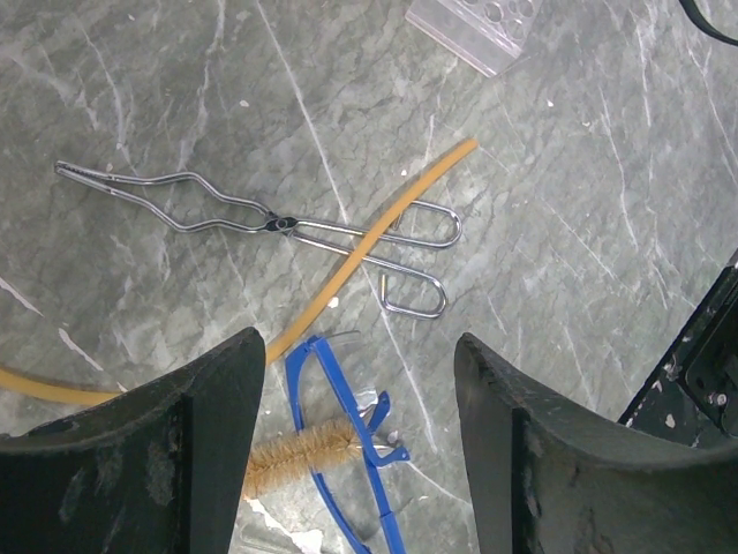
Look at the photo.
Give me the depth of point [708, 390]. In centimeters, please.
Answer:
Its depth is about 39.6 cm.
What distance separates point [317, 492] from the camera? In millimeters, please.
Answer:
That's 302 mm.
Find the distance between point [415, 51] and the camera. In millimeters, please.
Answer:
Close to 337 mm.
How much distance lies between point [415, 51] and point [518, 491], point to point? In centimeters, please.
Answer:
Roughly 31.8 cm.
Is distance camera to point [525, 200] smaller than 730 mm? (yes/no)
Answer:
yes
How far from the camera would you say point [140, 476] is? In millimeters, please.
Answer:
The depth is 72 mm.
